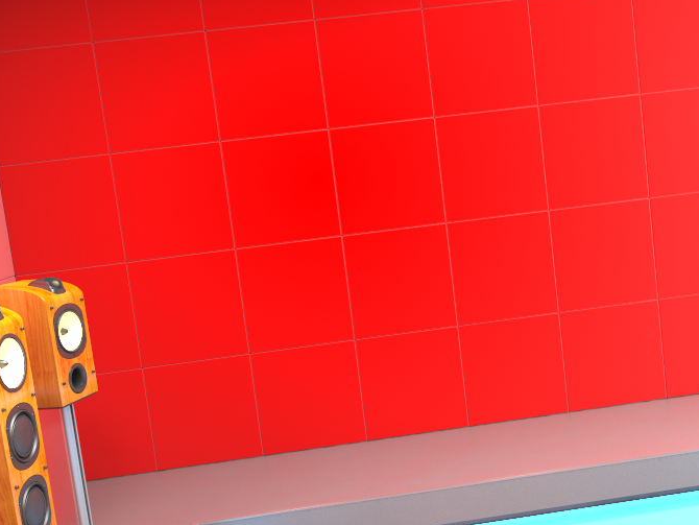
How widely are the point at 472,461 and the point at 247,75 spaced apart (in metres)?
2.01

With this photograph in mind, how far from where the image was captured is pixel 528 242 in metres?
4.40

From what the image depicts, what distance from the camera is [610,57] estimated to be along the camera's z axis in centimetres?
434

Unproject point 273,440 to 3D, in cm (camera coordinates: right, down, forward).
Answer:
(-36, 85, 444)

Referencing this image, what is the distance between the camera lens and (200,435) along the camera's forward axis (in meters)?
4.43

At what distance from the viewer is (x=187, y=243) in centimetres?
435

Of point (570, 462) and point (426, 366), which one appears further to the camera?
point (426, 366)

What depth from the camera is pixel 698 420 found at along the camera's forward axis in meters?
4.08

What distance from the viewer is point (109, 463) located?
4429mm

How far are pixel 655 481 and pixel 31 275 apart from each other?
9.51 feet

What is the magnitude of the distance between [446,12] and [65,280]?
7.05ft

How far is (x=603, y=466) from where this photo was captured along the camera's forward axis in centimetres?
369

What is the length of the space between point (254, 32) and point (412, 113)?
0.81 meters

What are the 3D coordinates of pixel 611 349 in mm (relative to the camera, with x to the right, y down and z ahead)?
(1288, 425, 4463)

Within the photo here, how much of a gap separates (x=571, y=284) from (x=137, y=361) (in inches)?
82.4

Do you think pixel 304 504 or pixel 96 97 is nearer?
pixel 304 504

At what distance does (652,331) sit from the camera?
446 centimetres

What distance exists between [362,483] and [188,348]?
1103mm

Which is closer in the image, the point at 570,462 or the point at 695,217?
the point at 570,462

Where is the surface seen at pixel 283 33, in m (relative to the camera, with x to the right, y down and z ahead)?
(-0.30, -1.05, 4.28)

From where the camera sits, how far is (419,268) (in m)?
4.40
